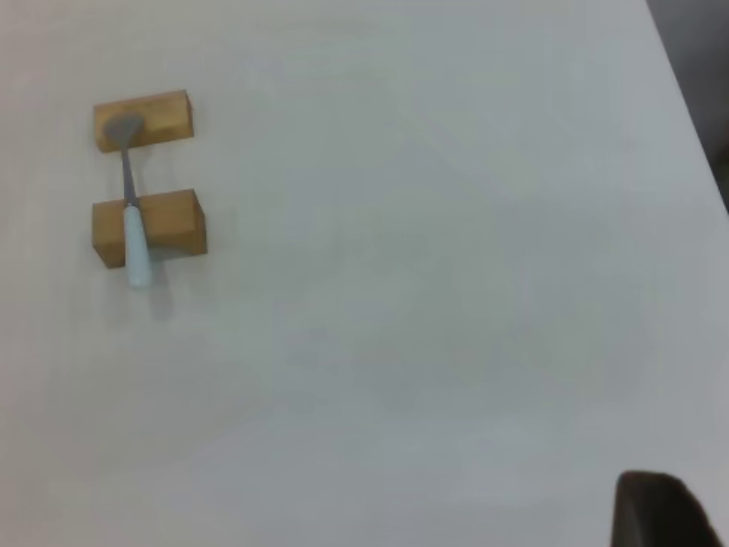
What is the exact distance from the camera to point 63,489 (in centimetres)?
48.7

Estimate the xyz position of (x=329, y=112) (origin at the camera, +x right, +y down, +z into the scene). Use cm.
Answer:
(-2.3, -10.8, 61.0)

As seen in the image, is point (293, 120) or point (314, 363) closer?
point (314, 363)

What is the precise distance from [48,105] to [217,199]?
146 millimetres

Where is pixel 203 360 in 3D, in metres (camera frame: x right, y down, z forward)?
(-0.092, 0.050, 0.521)

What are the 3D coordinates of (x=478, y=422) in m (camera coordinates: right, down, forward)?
(0.062, 0.081, 0.494)

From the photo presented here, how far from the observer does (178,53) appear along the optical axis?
64.5 cm

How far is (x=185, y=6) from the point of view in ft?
2.19

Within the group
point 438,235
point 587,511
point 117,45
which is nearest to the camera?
point 587,511

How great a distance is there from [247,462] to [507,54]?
1.086ft

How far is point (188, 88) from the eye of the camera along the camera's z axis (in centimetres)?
62.7

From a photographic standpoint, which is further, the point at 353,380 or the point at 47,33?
the point at 47,33

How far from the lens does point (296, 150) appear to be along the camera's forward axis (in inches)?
23.47

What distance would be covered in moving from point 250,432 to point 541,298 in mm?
184

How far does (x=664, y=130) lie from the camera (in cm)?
58.8

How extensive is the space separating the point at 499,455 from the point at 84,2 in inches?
17.58

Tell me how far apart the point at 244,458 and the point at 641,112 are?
0.34 metres

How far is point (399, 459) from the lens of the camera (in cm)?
48.6

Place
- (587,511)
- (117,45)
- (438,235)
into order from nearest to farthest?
(587,511) → (438,235) → (117,45)

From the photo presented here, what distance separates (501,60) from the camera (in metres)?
0.63

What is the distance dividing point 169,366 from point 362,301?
0.12 meters

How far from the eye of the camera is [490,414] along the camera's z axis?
49.6 cm

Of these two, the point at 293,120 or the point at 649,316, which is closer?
the point at 649,316
